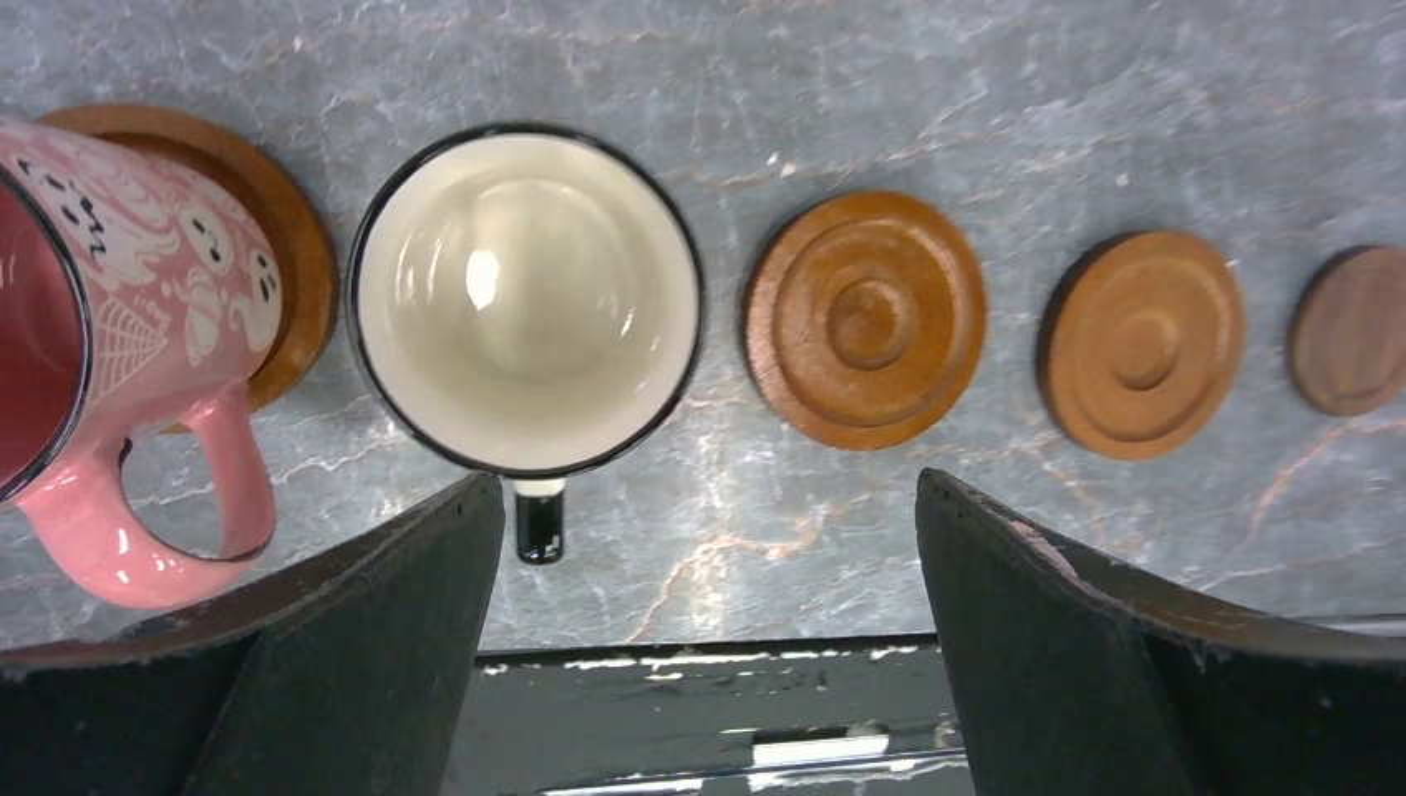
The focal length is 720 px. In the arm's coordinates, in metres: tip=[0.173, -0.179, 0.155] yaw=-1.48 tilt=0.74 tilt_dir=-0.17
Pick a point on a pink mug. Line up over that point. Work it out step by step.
Pink mug: at (138, 272)
Spot straight below the gripper: (622, 385)
Error right in the picture ~ -0.117 m
Error up in the picture ~ 0.045 m
Picture right, in the arm's axes = (cos(yaw), sin(yaw)) = (cos(-1.48), sin(-1.48)) = (0.091, -0.996)
Picture up, in the arm's axes = (-sin(yaw), cos(yaw)) = (0.996, 0.091)
Move = error right * picture right + error up * picture up = -0.117 * (0.091, -0.996) + 0.045 * (0.996, 0.091) = (0.034, 0.121) m
Goal = tip + move = (0.173, -0.179) + (0.034, 0.121) = (0.207, -0.058) m
Length of the move = sqrt(0.034**2 + 0.121**2) = 0.126 m
Lined up already (within 0.02 m)? 0.126 >= 0.02, so no
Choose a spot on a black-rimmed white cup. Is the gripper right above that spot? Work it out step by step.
Black-rimmed white cup: at (524, 286)
Spot straight below the gripper: (622, 385)
Error right in the picture ~ -0.036 m
Error up in the picture ~ 0.040 m
Picture right, in the arm's axes = (cos(yaw), sin(yaw)) = (cos(-1.48), sin(-1.48)) = (0.091, -0.996)
Picture up, in the arm's axes = (-sin(yaw), cos(yaw)) = (0.996, 0.091)
Move = error right * picture right + error up * picture up = -0.036 * (0.091, -0.996) + 0.040 * (0.996, 0.091) = (0.037, 0.039) m
Goal = tip + move = (0.173, -0.179) + (0.037, 0.039) = (0.210, -0.140) m
Length of the move = sqrt(0.037**2 + 0.039**2) = 0.054 m
Lined up (within 0.02 m)? 0.054 >= 0.02, so no
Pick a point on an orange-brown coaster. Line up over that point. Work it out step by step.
Orange-brown coaster: at (866, 297)
Spot straight below the gripper: (622, 385)
Error right in the picture ~ 0.103 m
Error up in the picture ~ 0.035 m
Picture right, in the arm's axes = (cos(yaw), sin(yaw)) = (cos(-1.48), sin(-1.48)) = (0.091, -0.996)
Picture up, in the arm's axes = (-sin(yaw), cos(yaw)) = (0.996, 0.091)
Move = error right * picture right + error up * picture up = 0.103 * (0.091, -0.996) + 0.035 * (0.996, 0.091) = (0.044, -0.099) m
Goal = tip + move = (0.173, -0.179) + (0.044, -0.099) = (0.217, -0.278) m
Length of the move = sqrt(0.044**2 + (-0.099)**2) = 0.108 m
Lined up already (within 0.02 m)? 0.108 >= 0.02, so no
